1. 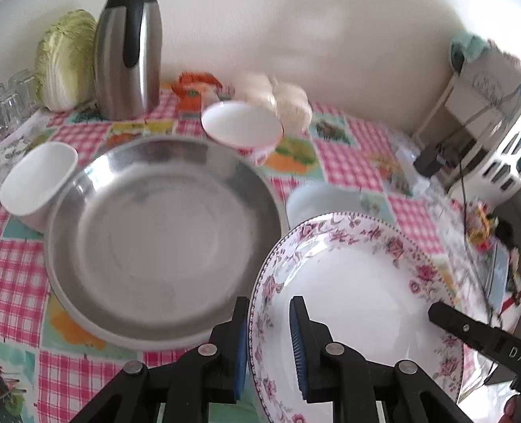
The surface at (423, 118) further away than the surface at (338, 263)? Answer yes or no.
Yes
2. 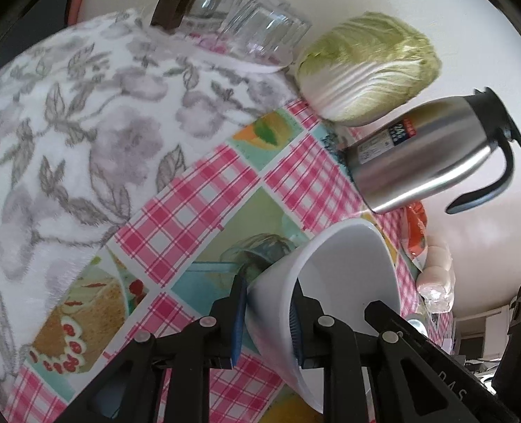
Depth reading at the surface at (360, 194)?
Approx. 29.1 cm
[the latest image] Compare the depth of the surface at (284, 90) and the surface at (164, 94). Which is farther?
The surface at (284, 90)
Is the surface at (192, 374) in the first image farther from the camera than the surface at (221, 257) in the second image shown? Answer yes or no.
No
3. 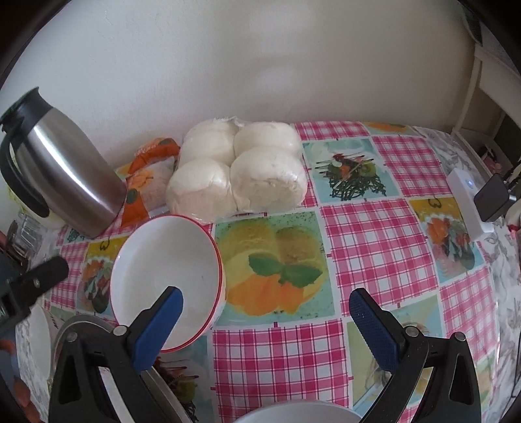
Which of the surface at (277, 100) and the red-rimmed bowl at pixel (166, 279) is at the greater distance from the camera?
The surface at (277, 100)
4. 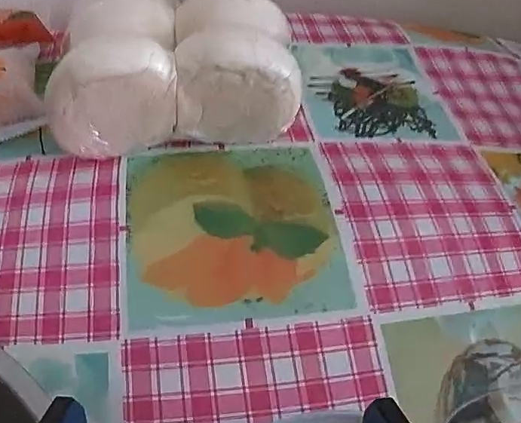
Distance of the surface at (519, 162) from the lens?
Approx. 31.9 cm
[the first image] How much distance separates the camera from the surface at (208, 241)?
Approx. 23.4 cm
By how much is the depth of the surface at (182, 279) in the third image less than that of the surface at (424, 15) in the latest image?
27.4 cm
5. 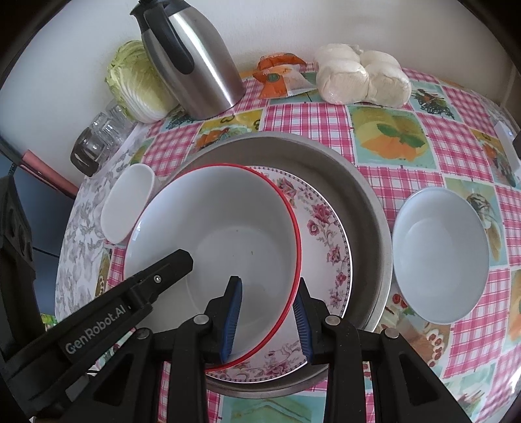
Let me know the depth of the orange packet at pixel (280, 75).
Approx. 24.4 cm
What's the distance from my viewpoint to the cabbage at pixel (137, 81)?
Approx. 24.2 cm
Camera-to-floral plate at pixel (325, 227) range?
Approx. 14.8 cm
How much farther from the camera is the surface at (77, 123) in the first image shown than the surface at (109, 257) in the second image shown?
23.2 cm
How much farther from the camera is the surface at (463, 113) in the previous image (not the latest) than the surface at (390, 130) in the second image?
10.6 cm
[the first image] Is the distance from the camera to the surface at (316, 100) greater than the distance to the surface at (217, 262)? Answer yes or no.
Yes
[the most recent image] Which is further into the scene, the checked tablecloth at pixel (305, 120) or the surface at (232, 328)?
The checked tablecloth at pixel (305, 120)
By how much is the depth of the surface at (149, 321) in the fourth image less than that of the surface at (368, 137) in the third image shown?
6.1 cm
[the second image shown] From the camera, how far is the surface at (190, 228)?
Approx. 14.6 cm
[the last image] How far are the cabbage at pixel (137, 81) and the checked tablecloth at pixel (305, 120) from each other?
Approx. 32.6 cm
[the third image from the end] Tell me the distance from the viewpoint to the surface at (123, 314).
Approx. 13.3 cm
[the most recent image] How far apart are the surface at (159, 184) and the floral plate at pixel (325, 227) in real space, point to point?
Approx. 19.5 cm
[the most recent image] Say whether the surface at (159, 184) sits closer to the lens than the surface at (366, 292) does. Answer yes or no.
No
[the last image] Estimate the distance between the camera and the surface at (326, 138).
Approx. 23.1 cm
